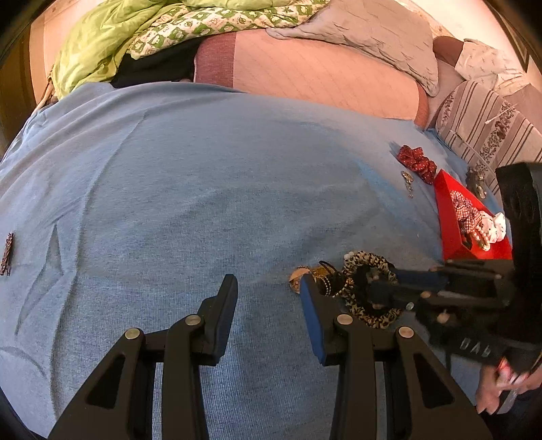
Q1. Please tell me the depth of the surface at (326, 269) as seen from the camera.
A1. 0.157 metres

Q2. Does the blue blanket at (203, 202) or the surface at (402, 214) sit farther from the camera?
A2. the surface at (402, 214)

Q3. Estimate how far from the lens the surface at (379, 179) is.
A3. 0.271 metres

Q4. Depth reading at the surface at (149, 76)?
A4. 0.376 metres

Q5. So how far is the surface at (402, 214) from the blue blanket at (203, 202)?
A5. 0.244 metres

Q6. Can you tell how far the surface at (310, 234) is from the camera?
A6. 0.190 metres

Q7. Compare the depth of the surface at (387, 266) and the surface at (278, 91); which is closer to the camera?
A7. the surface at (387, 266)

